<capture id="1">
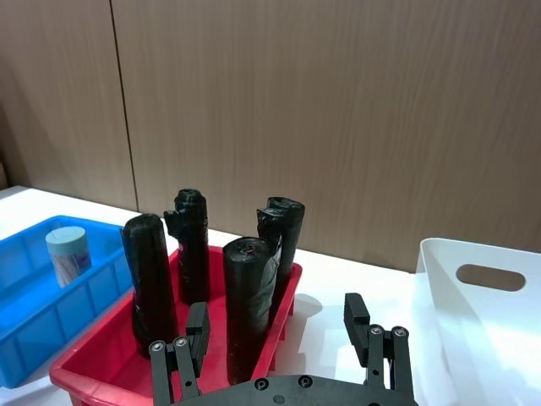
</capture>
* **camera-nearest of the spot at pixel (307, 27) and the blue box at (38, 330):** blue box at (38, 330)
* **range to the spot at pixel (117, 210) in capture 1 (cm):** 74.4
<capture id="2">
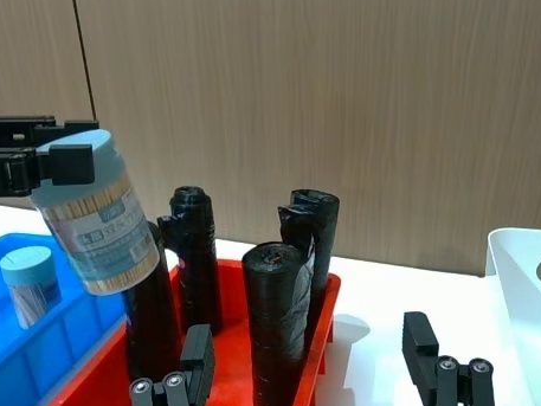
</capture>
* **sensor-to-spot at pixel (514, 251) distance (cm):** 46.2
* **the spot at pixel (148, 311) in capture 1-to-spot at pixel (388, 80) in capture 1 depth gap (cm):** 11.9
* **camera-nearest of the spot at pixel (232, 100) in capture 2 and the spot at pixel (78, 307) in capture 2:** spot at pixel (78, 307) in capture 2
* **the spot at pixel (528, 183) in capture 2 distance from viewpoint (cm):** 52.8
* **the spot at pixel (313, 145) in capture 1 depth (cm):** 54.6
